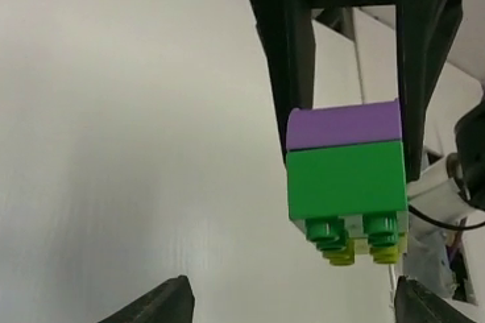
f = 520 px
**Question:** To centre the green brick at pixel x=345, y=179 in the frame, would a left or right pan of the camera help?
A: right B: left
**Answer:** A: right

**Question:** Which way should the camera pan to push the purple brick at pixel x=369, y=121 further from the centre of the view, left or right?
A: right B: left
**Answer:** B: left

